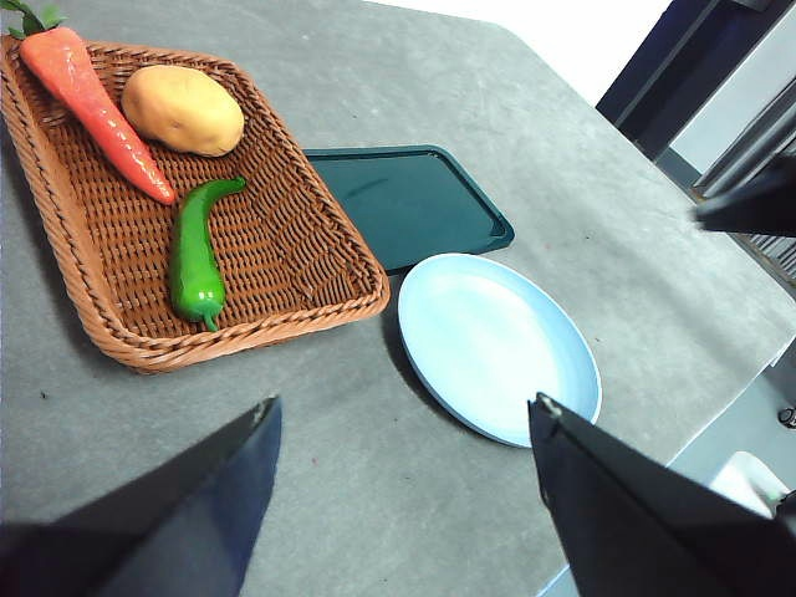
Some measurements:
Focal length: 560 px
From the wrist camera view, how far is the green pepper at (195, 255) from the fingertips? 29.1 cm away.
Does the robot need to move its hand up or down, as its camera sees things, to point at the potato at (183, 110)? Up, as the camera sees it.
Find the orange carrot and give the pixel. (100, 106)
